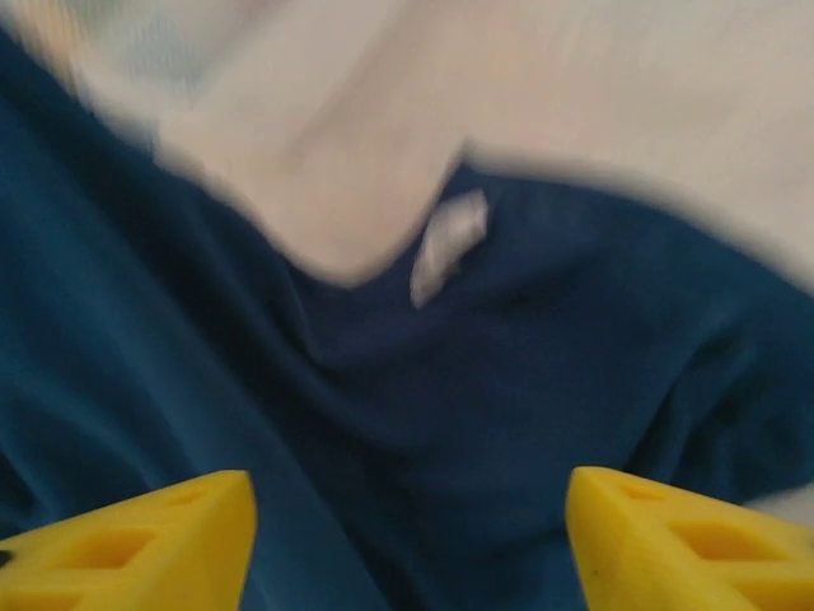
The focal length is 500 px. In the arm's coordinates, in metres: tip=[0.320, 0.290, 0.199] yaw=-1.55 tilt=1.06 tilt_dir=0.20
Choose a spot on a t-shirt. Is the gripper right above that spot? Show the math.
T-shirt: pixel (534, 369)
Going straight down, the gripper lands at: (527, 575)
Gap right in the picture ≈ 0.018 m
Gap up in the picture ≈ 0.106 m
Picture right, in the arm's axes = (cos(yaw), sin(yaw)) = (cos(-1.55), sin(-1.55)) = (0.021, -1.000)
Picture up, in the arm's axes = (-sin(yaw), cos(yaw)) = (1.000, 0.021)
Move = gap right × picture right + gap up × picture up = 0.018 × (0.021, -1.000) + 0.106 × (1.000, 0.021) = (0.106, -0.016) m
New position = tip + move = (0.320, 0.290) + (0.106, -0.016) = (0.426, 0.274) m
Length of the move = √(0.106² + (-0.016)²) = 0.107 m
Lined up (within 0.02 m)? 0.107 ≥ 0.02, so no
